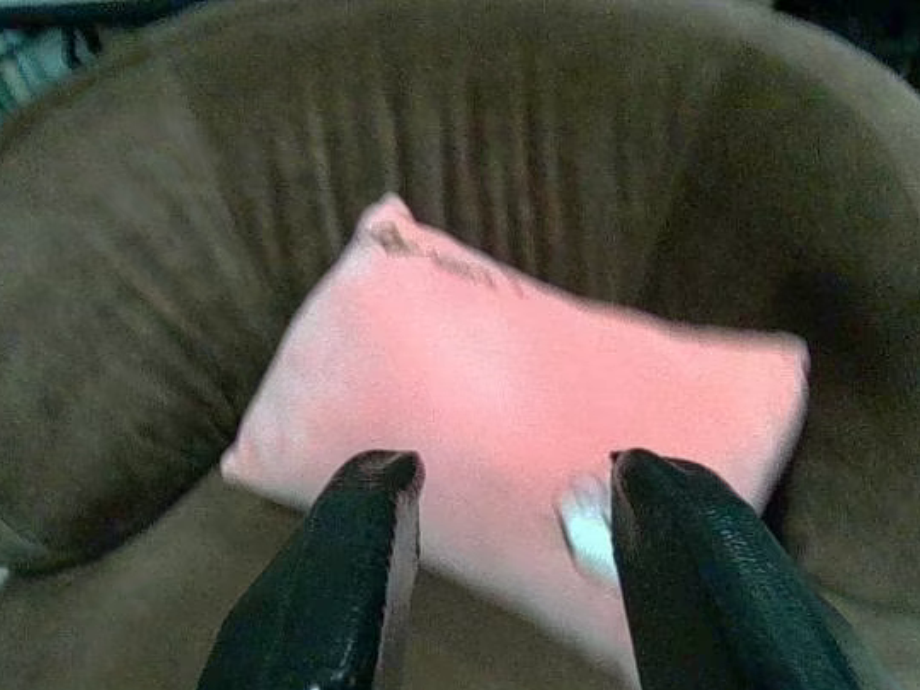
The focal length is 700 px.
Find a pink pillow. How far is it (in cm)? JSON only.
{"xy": [425, 348], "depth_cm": 50.5}
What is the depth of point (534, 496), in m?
0.456
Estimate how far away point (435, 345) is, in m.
0.504
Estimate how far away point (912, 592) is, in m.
0.501
